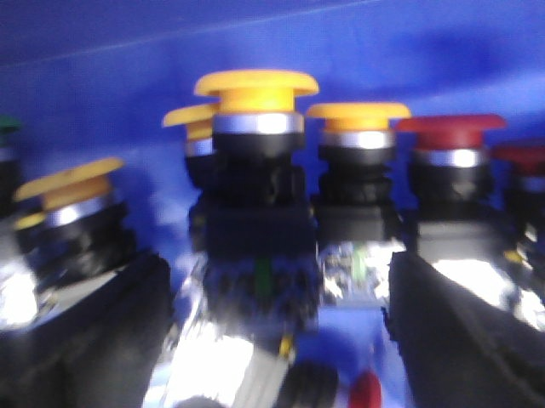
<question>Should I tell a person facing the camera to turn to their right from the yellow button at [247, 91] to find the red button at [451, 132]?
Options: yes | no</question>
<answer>no</answer>
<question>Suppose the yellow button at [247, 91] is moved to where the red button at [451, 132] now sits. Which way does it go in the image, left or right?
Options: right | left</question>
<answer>right</answer>
